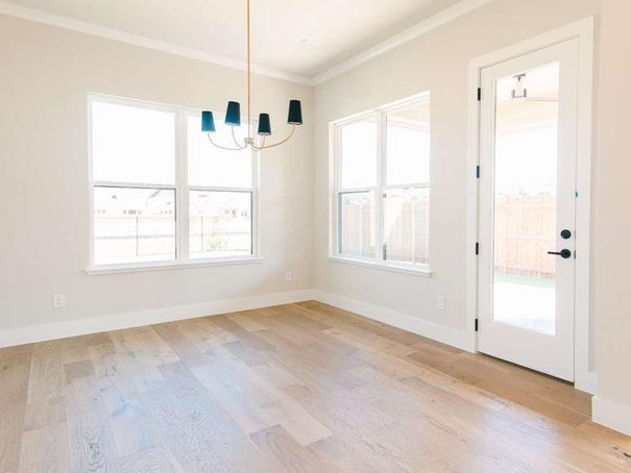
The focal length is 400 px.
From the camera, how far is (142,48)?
4288 millimetres

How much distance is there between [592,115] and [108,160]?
4.31 metres

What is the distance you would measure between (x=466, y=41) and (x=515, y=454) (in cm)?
306

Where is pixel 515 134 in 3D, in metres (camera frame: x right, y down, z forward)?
(1.55, -0.79, 2.95)

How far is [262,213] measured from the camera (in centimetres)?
514

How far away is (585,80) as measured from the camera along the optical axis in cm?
245

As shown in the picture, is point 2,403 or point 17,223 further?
point 17,223

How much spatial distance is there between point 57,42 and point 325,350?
3776 millimetres

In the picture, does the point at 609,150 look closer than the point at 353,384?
Yes

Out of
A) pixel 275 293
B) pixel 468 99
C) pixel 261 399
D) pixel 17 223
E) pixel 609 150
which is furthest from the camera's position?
pixel 275 293

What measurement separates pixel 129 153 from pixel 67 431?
112 inches

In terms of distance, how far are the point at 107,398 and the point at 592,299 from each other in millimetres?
3228

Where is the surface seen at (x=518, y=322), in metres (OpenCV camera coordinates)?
(1.58, 0.66, 3.00)

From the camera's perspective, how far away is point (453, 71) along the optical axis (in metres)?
3.39

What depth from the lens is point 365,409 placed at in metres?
2.47

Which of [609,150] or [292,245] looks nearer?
[609,150]

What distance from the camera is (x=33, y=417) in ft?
8.43

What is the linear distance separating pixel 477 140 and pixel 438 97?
2.08ft

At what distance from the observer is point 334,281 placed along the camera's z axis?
5.17 m

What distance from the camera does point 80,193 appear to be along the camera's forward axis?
4094 mm

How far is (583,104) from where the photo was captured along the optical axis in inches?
97.3

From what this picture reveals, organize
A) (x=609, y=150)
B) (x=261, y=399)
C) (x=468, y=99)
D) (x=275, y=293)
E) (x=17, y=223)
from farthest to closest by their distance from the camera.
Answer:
(x=275, y=293), (x=17, y=223), (x=468, y=99), (x=261, y=399), (x=609, y=150)

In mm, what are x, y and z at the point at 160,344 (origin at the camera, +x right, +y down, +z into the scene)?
(-1387, 973, 3835)
